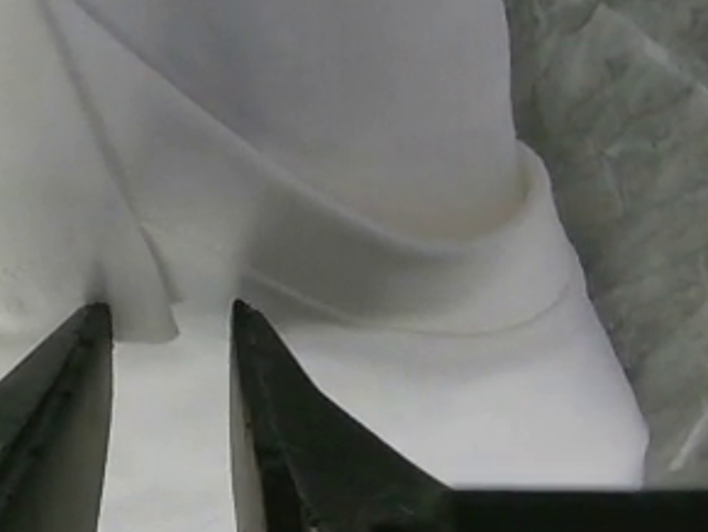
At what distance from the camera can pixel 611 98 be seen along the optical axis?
15.3 cm

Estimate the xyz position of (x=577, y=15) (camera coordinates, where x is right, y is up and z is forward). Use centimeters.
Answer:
(3.1, 3.5, 13.9)

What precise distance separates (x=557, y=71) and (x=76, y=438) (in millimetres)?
86

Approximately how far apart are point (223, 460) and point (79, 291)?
0.055 meters

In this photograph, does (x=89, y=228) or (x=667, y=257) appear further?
(x=667, y=257)

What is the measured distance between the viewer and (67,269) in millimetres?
143

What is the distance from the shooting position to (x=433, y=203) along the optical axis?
0.146 metres

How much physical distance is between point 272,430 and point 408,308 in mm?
67

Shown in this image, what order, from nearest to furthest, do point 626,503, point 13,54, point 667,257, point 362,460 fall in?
point 626,503 < point 362,460 < point 13,54 < point 667,257

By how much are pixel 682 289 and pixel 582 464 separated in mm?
39

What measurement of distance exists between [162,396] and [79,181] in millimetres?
50

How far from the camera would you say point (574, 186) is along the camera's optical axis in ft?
0.540

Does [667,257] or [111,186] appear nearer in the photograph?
[111,186]

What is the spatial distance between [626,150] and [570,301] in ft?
0.086

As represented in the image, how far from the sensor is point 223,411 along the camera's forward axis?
0.576 feet

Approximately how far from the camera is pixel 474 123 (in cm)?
14.0

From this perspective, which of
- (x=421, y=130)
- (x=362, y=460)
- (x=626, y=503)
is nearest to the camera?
(x=626, y=503)

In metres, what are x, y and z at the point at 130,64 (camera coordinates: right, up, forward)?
(-0.030, 0.027, 0.123)

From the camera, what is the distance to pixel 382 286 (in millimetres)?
154

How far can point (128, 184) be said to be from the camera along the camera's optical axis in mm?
136

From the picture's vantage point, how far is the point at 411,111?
136 mm

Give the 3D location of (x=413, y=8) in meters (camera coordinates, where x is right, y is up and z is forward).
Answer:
(0.008, 0.034, 0.126)
